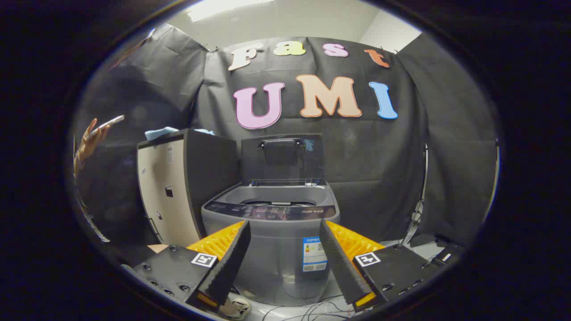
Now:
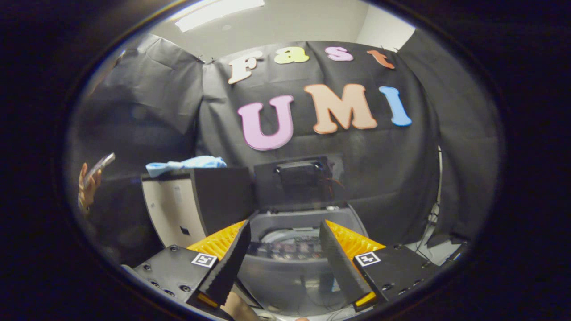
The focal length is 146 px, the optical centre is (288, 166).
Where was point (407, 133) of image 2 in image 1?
[392, 126]
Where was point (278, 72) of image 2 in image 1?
[274, 63]
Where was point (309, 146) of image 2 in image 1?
[295, 128]
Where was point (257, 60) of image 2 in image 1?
[257, 51]
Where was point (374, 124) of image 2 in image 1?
[358, 113]
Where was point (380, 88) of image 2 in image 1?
[370, 83]
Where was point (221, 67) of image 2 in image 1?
[223, 55]
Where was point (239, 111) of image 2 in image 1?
[234, 94]
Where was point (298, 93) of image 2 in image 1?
[290, 81]
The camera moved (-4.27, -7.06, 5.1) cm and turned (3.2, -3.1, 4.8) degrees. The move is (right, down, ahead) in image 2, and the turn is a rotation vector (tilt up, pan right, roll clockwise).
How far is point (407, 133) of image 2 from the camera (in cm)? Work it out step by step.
In image 1: (392, 126)
Lens distortion: too large to triangulate
Depth by eye ~ 57.0 cm
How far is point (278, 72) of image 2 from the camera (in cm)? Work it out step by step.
In image 1: (274, 63)
Lens distortion: too large to triangulate
Depth by eye ~ 64.9 cm
